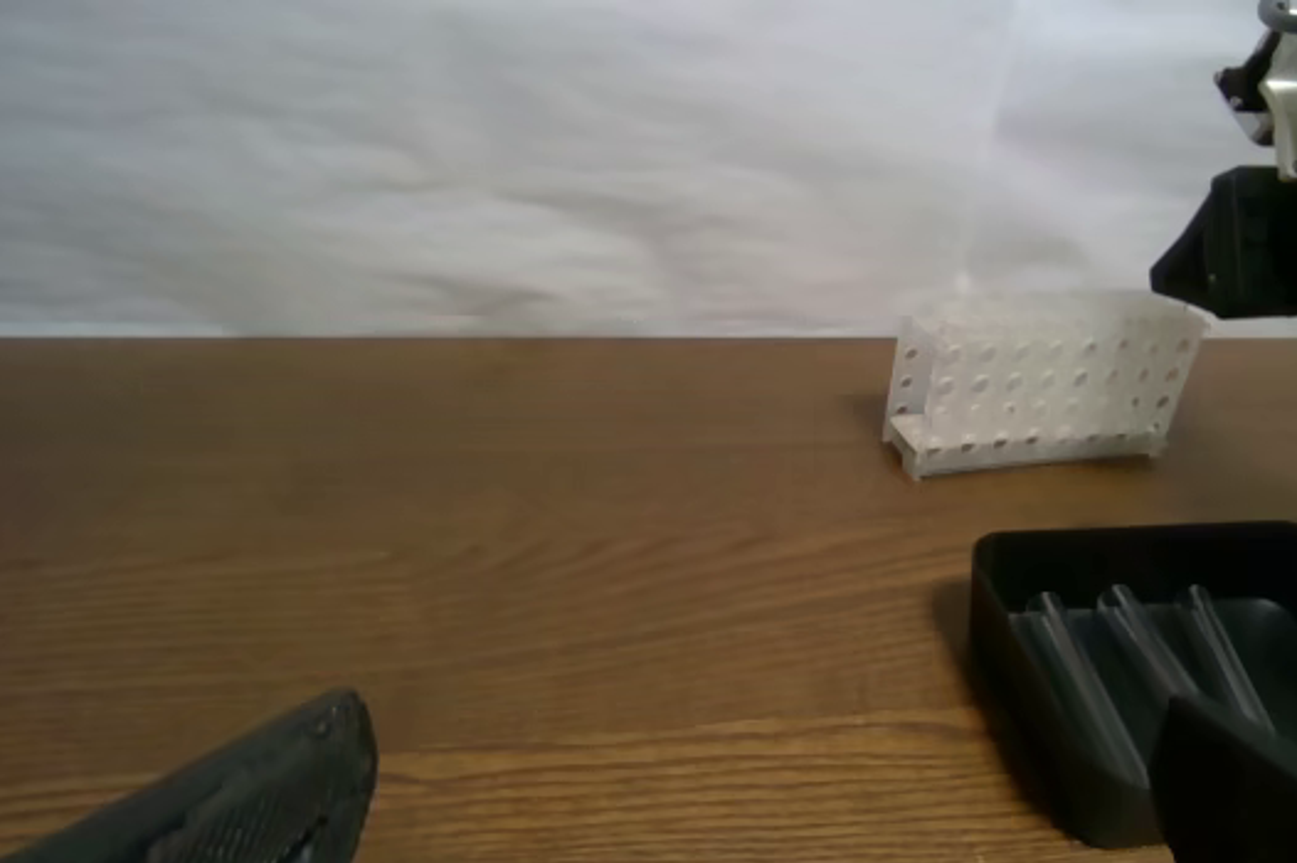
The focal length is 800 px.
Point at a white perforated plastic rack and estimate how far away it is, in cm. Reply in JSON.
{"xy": [1046, 380], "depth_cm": 47.3}
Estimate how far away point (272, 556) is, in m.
0.380
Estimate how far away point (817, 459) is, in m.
0.488
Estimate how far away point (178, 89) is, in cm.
50.8
